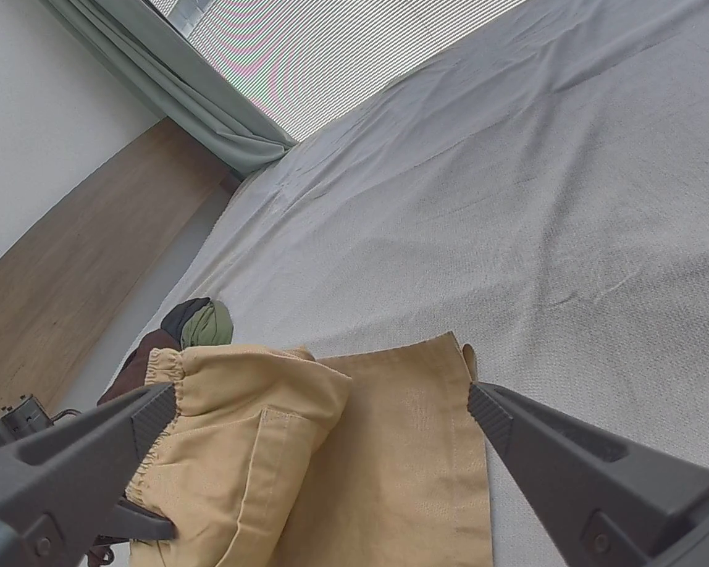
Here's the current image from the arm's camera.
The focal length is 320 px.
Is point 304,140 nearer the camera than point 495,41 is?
No

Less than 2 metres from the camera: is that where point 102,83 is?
Yes

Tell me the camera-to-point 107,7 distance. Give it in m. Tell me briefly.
It's about 0.733 metres away.

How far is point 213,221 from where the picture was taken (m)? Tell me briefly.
Around 1.238 metres.

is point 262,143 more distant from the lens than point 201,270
Yes

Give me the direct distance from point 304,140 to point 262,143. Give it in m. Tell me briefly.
roughly 0.178 metres

